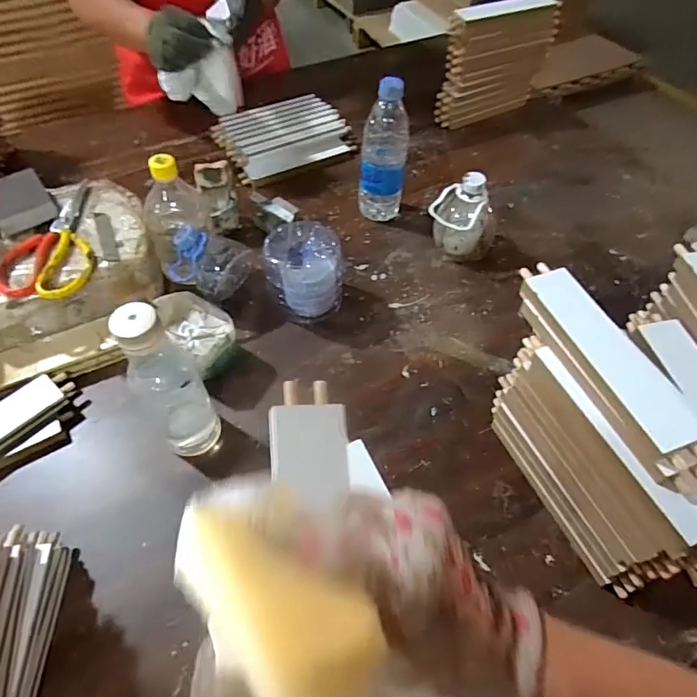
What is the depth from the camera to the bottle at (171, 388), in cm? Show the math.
Edge pixels: (115, 310), (213, 449)
Actual span across the line of sight: about 16.9 cm
Apparent span = sqrt((213 - 115)^2 + (449 - 310)^2) = 170 px
Focal length: about 490 px
Depth = focal length * actual span / apparent span = 490 * 16.9 / 170 = 48.7 cm
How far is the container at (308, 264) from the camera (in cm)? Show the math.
Edge pixels: (304, 219), (304, 319)
Actual span across the line of sight: about 13.7 cm
Apparent span = 319 - 219 = 100 px
Depth = focal length * actual span / apparent span = 490 * 13.7 / 100 = 67.1 cm
